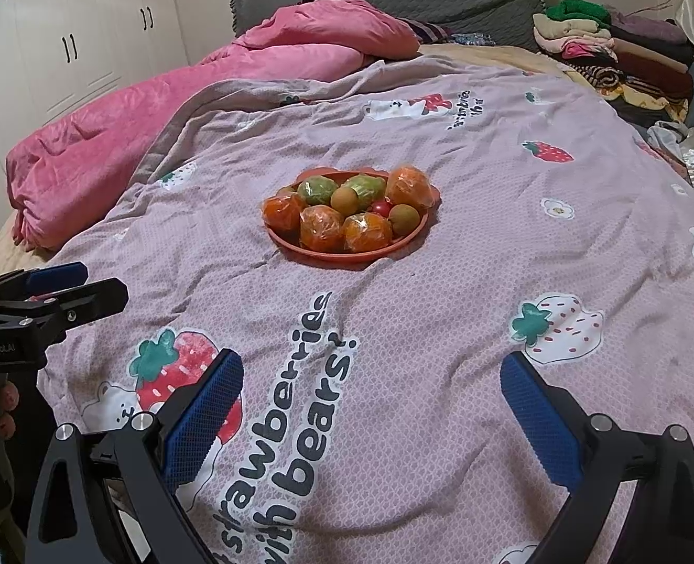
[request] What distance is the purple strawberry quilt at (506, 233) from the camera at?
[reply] 24.5 centimetres
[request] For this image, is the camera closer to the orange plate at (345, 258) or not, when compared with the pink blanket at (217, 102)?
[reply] yes
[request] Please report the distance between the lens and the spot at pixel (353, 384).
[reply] 18.7 centimetres
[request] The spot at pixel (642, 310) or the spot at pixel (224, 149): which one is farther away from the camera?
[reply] the spot at pixel (224, 149)
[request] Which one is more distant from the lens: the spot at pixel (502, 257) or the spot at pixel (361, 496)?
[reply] the spot at pixel (502, 257)
